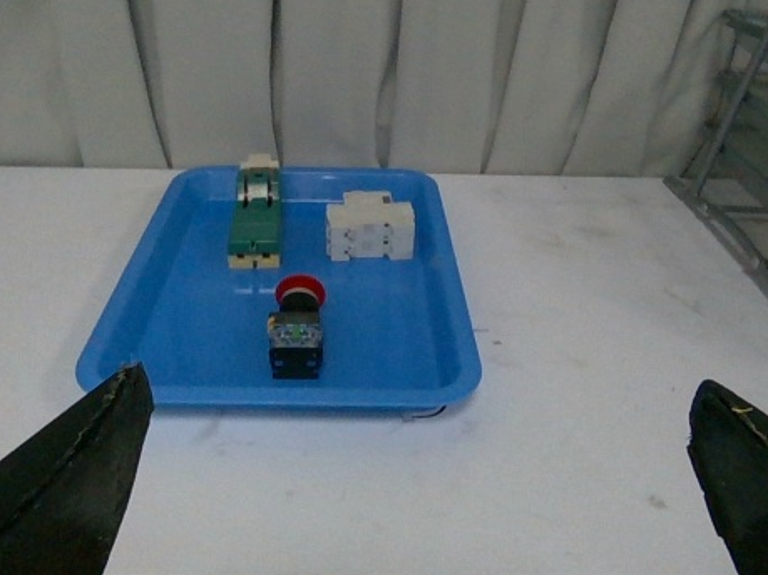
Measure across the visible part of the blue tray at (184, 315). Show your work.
Actual size ~ 26.5 cm
Edges: (118, 284), (462, 292)
Size in the image = sqrt((462 - 118)**2 + (292 - 284)**2) = 344 px
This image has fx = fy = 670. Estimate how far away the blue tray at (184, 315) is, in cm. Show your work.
Depth = focal length * actual size / size in the image = 670 * 26.5 / 344 = 51.6 cm
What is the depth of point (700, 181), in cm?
69.8
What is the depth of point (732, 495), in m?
0.088
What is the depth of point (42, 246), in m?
0.626
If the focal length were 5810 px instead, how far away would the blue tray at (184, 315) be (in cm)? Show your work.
Depth = focal length * actual size / size in the image = 5810 * 26.5 / 344 = 447.6 cm
